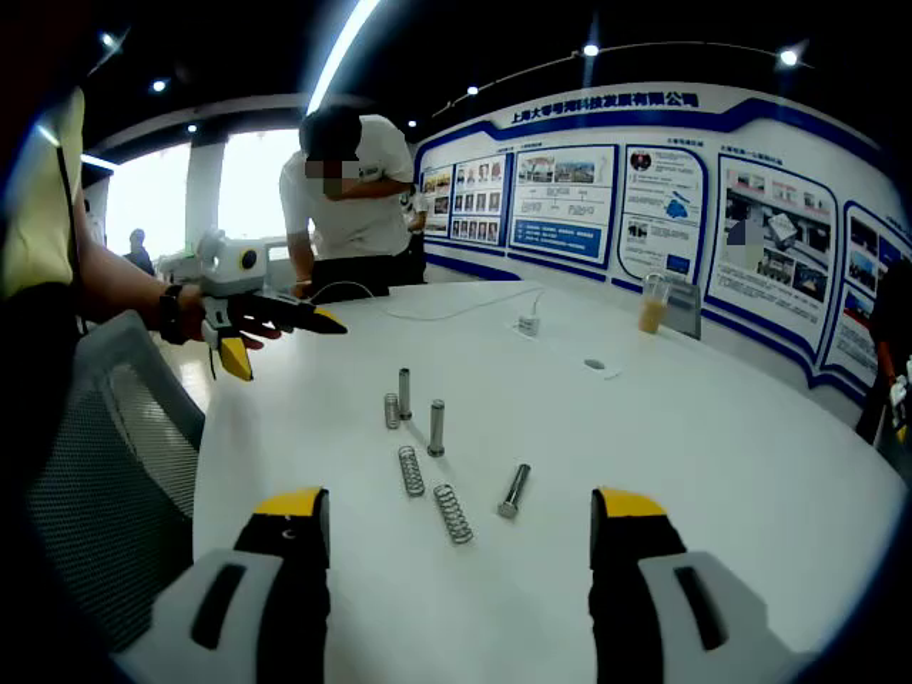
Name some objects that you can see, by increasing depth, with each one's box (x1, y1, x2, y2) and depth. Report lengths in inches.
- metal spring: [433, 484, 473, 544]; 7.8 in
- metal bolt: [497, 463, 530, 519]; 8.3 in
- metal spring: [398, 446, 425, 497]; 9.3 in
- metal bolt: [428, 399, 445, 457]; 10.8 in
- metal spring: [385, 393, 400, 429]; 13.3 in
- white power adapter: [516, 291, 544, 338]; 23.9 in
- plastic drink cup: [638, 272, 671, 333]; 27.9 in
- gray mesh chair: [663, 281, 701, 339]; 59.6 in

